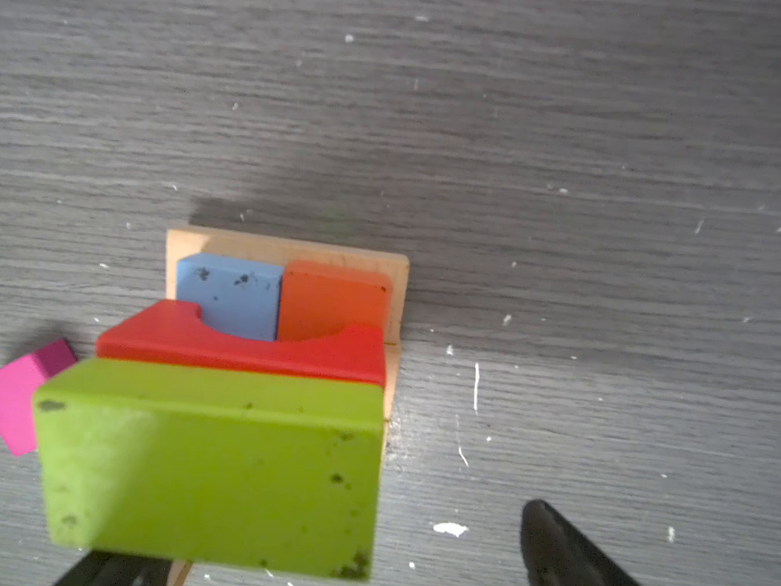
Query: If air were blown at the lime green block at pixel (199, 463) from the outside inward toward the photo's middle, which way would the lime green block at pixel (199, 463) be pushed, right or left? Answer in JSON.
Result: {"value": "right"}
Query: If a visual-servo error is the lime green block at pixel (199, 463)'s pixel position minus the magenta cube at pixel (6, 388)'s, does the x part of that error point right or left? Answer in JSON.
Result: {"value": "right"}
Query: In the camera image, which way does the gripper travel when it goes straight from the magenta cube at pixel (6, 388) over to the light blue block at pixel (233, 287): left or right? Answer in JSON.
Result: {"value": "right"}
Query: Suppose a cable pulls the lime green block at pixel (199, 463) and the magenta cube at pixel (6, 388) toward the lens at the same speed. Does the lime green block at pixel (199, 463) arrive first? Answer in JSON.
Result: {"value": "yes"}
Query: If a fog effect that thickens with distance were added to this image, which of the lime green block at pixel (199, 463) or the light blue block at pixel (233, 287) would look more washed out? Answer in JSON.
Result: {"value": "the light blue block"}
